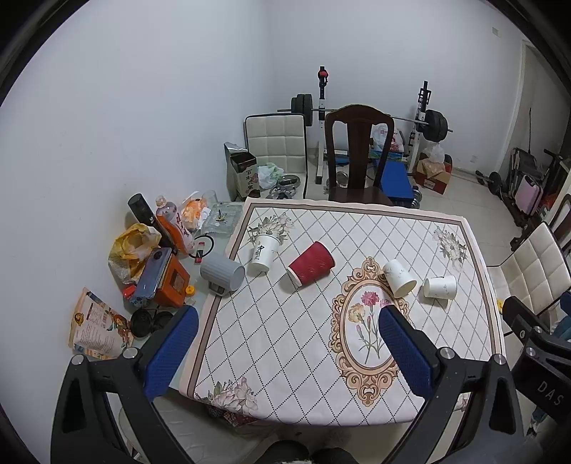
Between pixel (251,427) and pixel (236,125), what's closest to the camera? pixel (251,427)
Between pixel (444,357) and pixel (231,215), what's closest to the camera? pixel (444,357)
Between pixel (452,154) and pixel (222,166), what's closest to the camera? pixel (222,166)
Find the distance between pixel (227,185) and the camera. Use centimeters. 119.9
How far is pixel (227,185) to pixel (236,125), in centimeters? 40.3
